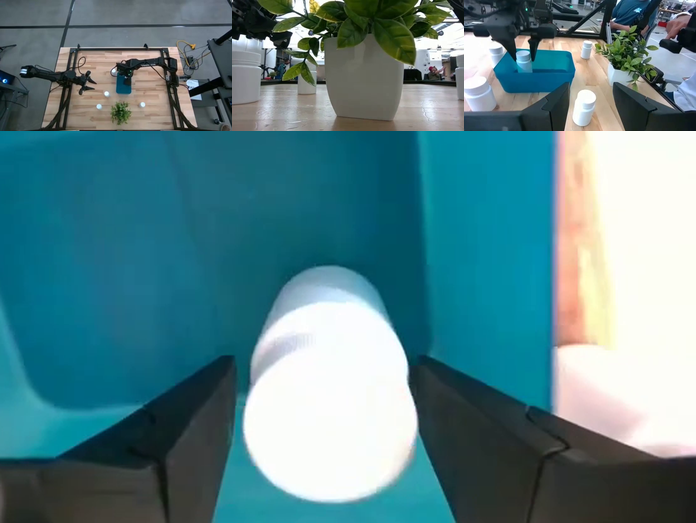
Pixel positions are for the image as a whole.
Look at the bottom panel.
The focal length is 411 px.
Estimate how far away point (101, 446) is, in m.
0.06
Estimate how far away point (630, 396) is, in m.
0.12
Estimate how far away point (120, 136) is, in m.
0.14
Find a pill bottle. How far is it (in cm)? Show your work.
Position in the image: (329, 383)
Opposite edges: (250, 384), (408, 384)
Size in pixels = 408 - 250 = 158 px
True size ≈ 3.1 cm
Distance = focal length * true size / size in pixels = 411 * 3.1 / 158 = 8.1 cm
